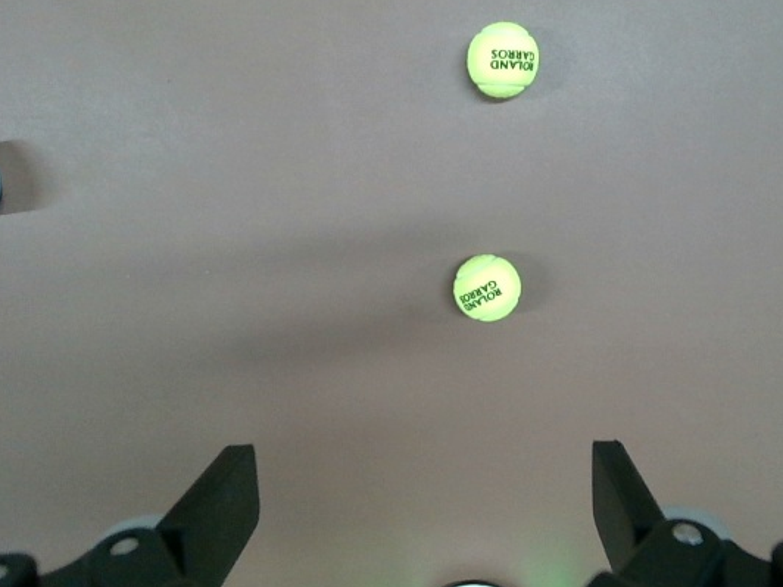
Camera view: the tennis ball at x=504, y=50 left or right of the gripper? right
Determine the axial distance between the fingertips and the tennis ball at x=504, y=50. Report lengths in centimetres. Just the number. 37.3
